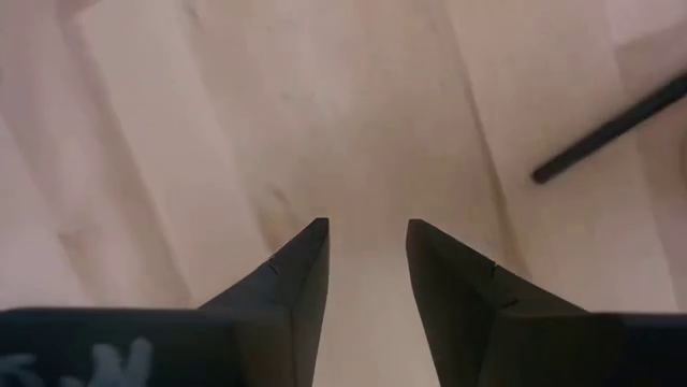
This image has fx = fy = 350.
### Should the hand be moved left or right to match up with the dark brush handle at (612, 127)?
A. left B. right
B

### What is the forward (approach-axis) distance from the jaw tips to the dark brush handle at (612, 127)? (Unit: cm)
2.1 cm.

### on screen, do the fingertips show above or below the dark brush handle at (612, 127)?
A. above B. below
B

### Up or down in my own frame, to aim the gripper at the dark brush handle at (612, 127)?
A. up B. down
A

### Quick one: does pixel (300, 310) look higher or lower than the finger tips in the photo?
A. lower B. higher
A

